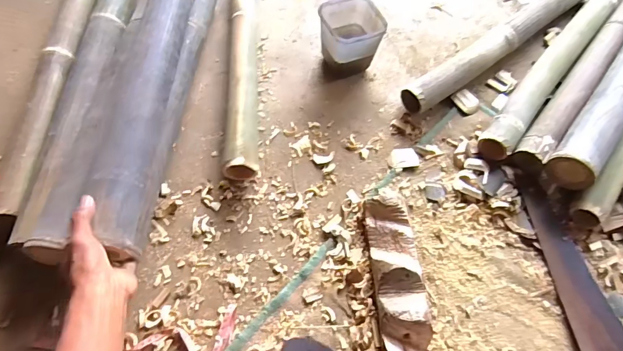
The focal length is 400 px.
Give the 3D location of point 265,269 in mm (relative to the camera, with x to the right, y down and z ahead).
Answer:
(-75, 152, 657)

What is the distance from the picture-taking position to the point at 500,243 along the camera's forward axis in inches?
26.68

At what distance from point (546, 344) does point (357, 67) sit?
1.930ft

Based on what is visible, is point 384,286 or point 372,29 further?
point 372,29

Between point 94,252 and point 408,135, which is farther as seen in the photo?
point 408,135

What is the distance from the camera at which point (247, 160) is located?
668 mm

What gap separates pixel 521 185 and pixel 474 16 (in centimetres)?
43.0

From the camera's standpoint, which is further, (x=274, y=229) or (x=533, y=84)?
(x=533, y=84)

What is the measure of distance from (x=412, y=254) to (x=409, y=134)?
0.250 m

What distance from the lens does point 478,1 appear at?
3.081 feet

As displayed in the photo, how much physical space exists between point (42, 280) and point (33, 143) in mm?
221

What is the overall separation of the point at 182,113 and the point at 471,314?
611 millimetres

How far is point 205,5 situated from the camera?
2.643 feet

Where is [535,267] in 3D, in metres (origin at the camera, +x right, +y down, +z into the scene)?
(0.370, 0.151, 0.656)

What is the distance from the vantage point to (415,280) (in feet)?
1.979

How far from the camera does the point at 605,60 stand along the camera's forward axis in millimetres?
793

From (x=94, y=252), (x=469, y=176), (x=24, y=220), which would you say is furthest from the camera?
(x=469, y=176)

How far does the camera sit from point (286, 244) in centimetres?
67.2

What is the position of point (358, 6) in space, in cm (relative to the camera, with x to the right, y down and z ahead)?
(9.3, -33.9, 77.8)

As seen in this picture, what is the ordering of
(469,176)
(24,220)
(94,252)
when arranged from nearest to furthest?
(94,252), (24,220), (469,176)

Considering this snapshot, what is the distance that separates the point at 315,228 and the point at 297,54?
0.387 metres

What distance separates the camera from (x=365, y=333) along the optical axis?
0.596 m

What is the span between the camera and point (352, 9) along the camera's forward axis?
77.1 cm
